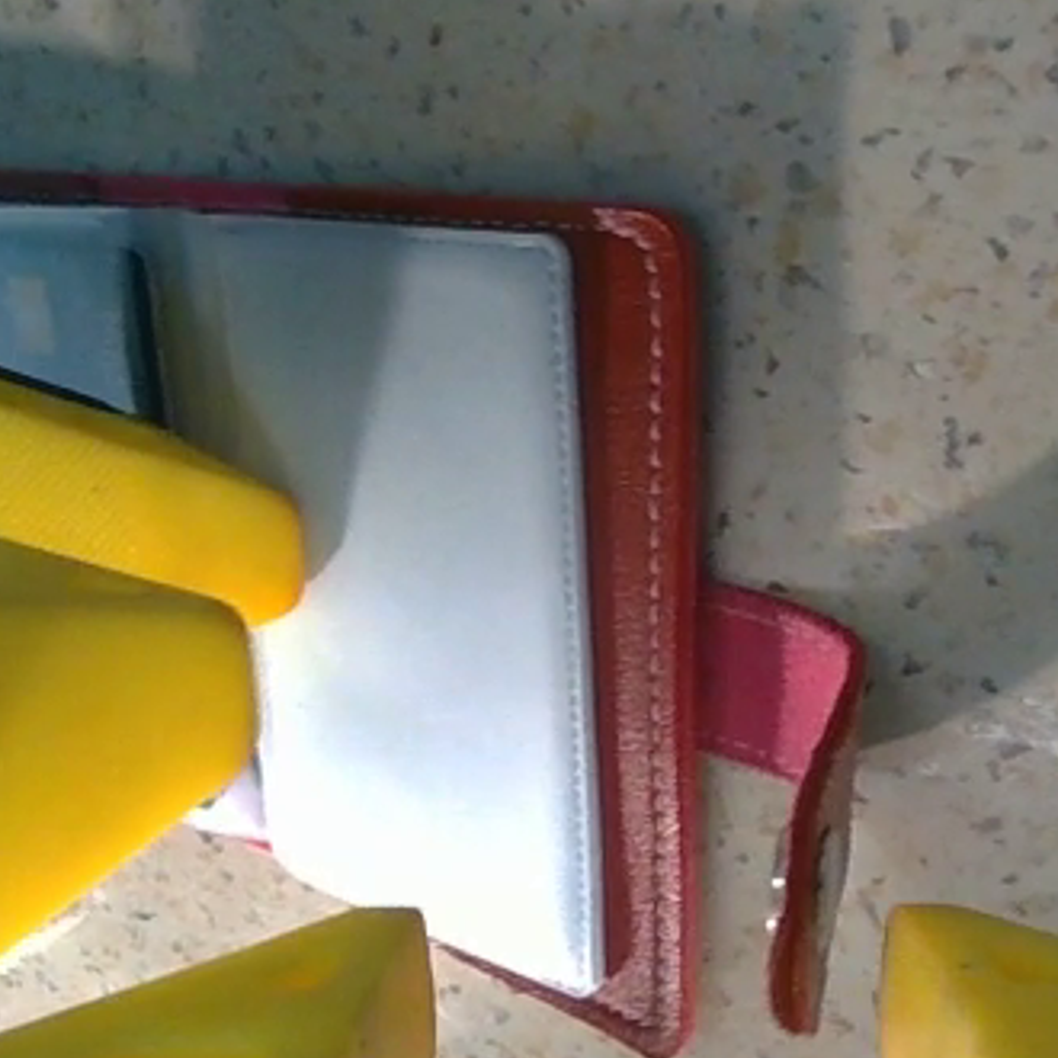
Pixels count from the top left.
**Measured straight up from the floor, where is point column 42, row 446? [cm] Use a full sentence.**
Relative to the floor, the height of point column 42, row 446 is 2.9 centimetres.

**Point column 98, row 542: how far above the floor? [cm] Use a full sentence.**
Relative to the floor, the height of point column 98, row 542 is 2.7 centimetres.

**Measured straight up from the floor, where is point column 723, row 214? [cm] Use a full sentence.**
Relative to the floor, the height of point column 723, row 214 is 0.0 centimetres.

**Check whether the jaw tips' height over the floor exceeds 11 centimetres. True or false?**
False

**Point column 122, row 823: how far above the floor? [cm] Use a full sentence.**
Point column 122, row 823 is 6.3 centimetres above the floor.

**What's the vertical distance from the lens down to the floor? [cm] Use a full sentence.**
The camera is 11.3 centimetres above the floor.

